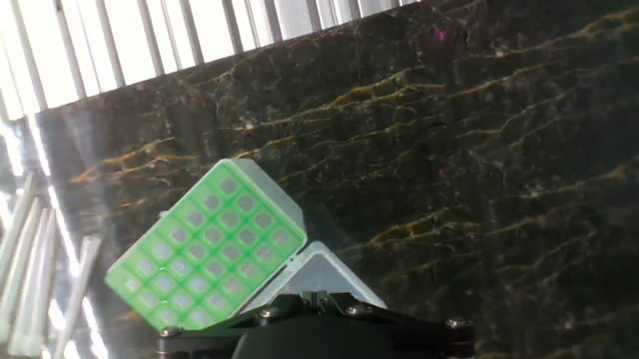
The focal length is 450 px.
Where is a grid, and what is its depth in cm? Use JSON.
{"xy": [201, 262], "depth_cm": 32.5}
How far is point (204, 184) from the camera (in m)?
0.322
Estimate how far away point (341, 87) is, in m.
0.446
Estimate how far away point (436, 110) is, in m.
0.450
